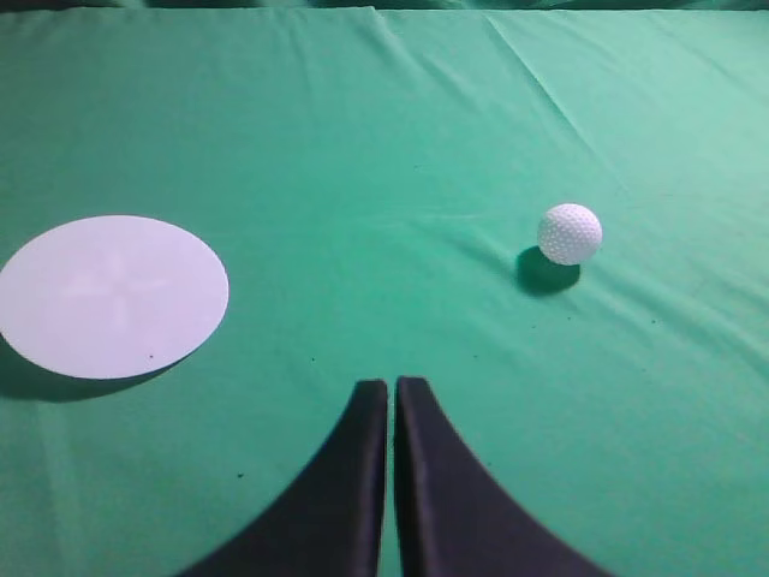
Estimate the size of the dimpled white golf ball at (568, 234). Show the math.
Actual size ≈ 3.8 cm
Edges: (547, 256), (591, 212)
Apparent size = √((591 − 547)² + (256 − 212)²) = 62 px
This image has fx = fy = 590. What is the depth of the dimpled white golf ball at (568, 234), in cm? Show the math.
Distance from the camera = focal length × actual size ÷ apparent size = 590 × 3.8 ÷ 62 = 36.2 cm
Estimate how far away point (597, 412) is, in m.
0.313
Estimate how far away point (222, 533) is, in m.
0.253
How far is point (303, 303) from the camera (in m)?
0.347
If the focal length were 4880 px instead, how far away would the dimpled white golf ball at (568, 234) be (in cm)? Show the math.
Distance from the camera = focal length × actual size ÷ apparent size = 4880 × 3.8 ÷ 62 = 299.1 cm
